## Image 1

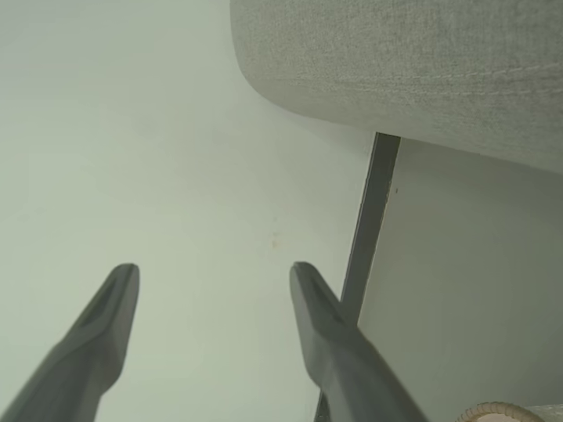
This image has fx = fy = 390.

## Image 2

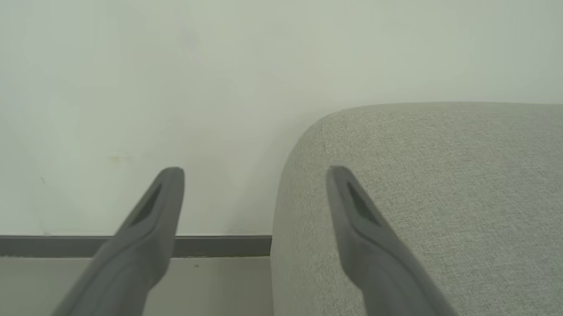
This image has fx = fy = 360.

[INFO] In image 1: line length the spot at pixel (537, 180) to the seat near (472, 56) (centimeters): 39.3
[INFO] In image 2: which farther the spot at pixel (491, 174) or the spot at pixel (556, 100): spot at pixel (556, 100)
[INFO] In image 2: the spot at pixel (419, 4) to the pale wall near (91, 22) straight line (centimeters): 39.9
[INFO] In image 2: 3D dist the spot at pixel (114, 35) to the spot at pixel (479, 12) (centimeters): 45.1
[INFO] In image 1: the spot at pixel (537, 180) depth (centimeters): 50.2
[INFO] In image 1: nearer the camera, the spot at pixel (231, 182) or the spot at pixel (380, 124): spot at pixel (380, 124)
